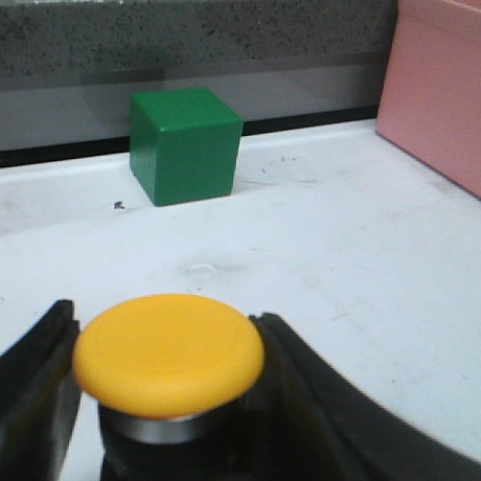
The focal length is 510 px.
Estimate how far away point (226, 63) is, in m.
0.328
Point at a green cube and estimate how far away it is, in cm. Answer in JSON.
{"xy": [184, 131], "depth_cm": 26.5}
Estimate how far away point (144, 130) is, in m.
0.281
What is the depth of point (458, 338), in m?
0.222
